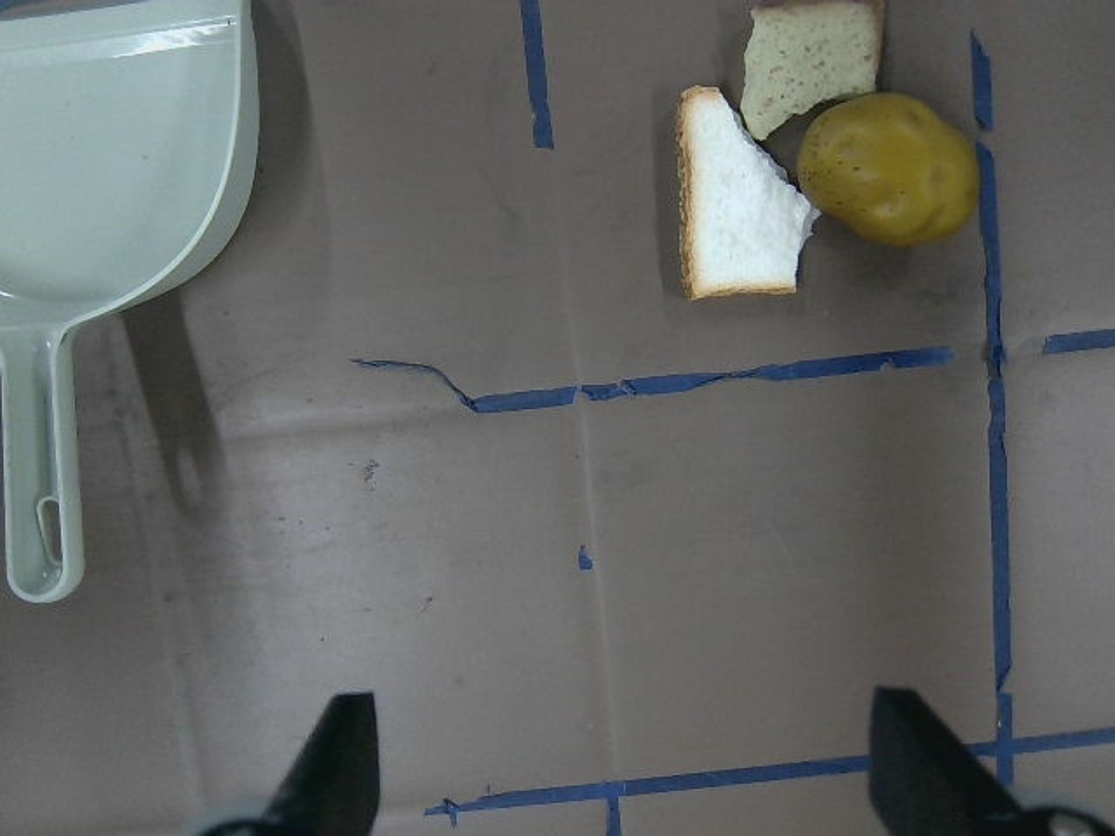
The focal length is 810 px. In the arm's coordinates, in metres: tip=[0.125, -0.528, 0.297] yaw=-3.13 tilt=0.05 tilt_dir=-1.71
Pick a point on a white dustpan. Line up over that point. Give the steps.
White dustpan: pixel (129, 103)
Going straight down, the gripper lands at: (580, 485)
Gap right in the picture ≈ -0.237 m
Gap up in the picture ≈ 0.213 m
Picture right, in the arm's axes = (cos(yaw), sin(yaw)) = (cos(-3.13), sin(-3.13)) = (-1.000, -0.012)
Picture up, in the arm's axes = (-sin(yaw), cos(yaw)) = (0.012, -1.000)
Move = gap right · picture right + gap up · picture up = -0.237 · (-1.000, -0.012) + 0.213 · (0.012, -1.000) = (0.240, -0.210) m
New position = tip + move = (0.125, -0.528) + (0.240, -0.210) = (0.365, -0.738) m
Length of the move = √(0.240² + (-0.210)²) = 0.319 m
Lined up to begin with (within 0.02 m)? 0.319 ≥ 0.02, so no
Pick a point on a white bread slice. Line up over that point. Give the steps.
White bread slice: pixel (744, 218)
Going straight down, the gripper lands at: (580, 485)
Gap right in the picture ≈ 0.090 m
Gap up in the picture ≈ 0.143 m
Picture right, in the arm's axes = (cos(yaw), sin(yaw)) = (cos(-3.13), sin(-3.13)) = (-1.000, -0.012)
Picture up, in the arm's axes = (-sin(yaw), cos(yaw)) = (0.012, -1.000)
Move = gap right · picture right + gap up · picture up = 0.090 · (-1.000, -0.012) + 0.143 · (0.012, -1.000) = (-0.088, -0.144) m
New position = tip + move = (0.125, -0.528) + (-0.088, -0.144) = (0.037, -0.672) m
Length of the move = √((-0.088)² + (-0.144)²) = 0.169 m
Lined up to begin with (within 0.02 m)? 0.169 ≥ 0.02, so no
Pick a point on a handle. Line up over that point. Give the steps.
Handle: pixel (37, 357)
Going straight down, the gripper lands at: (580, 485)
Gap right in the picture ≈ -0.261 m
Gap up in the picture ≈ 0.077 m
Picture right, in the arm's axes = (cos(yaw), sin(yaw)) = (cos(-3.13), sin(-3.13)) = (-1.000, -0.012)
Picture up, in the arm's axes = (-sin(yaw), cos(yaw)) = (0.012, -1.000)
Move = gap right · picture right + gap up · picture up = -0.261 · (-1.000, -0.012) + 0.077 · (0.012, -1.000) = (0.262, -0.074) m
New position = tip + move = (0.125, -0.528) + (0.262, -0.074) = (0.387, -0.602) m
Length of the move = √(0.262² + (-0.074)²) = 0.272 m
Lined up to begin with (within 0.02 m)? 0.272 ≥ 0.02, so no
